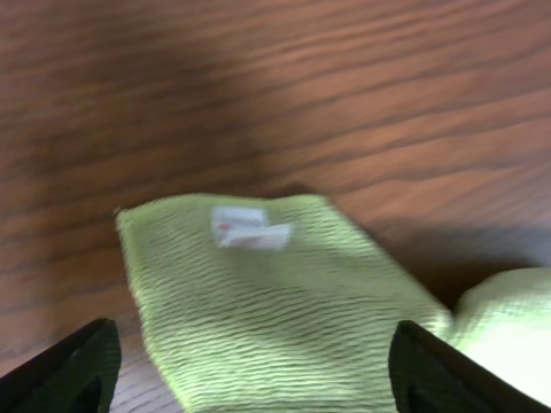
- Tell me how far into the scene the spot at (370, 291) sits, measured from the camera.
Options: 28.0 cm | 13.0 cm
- 13.0 cm
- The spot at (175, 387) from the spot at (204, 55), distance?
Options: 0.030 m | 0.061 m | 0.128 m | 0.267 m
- 0.128 m
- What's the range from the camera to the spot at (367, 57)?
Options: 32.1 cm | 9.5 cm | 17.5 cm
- 17.5 cm
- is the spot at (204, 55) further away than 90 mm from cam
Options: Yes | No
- Yes
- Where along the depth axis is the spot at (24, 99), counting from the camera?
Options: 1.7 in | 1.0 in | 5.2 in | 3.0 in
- 5.2 in
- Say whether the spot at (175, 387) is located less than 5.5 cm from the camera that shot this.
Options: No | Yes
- No
